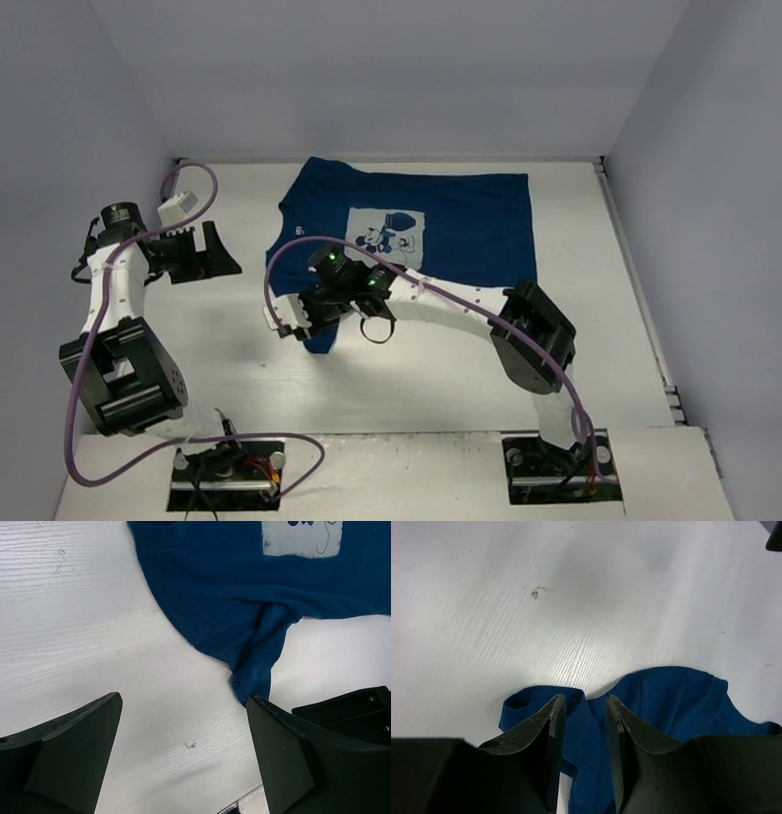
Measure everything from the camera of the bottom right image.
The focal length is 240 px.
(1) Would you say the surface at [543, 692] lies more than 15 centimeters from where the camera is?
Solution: yes
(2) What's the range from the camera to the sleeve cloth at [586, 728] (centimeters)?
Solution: It's about 25.0 centimeters away.
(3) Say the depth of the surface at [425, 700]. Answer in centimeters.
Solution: It's roughly 20.1 centimeters from the lens.
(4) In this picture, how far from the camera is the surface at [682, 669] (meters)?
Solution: 0.307 meters.
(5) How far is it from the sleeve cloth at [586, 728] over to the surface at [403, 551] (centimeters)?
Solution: About 22.5 centimeters, straight-line.
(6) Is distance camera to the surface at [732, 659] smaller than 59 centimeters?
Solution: yes
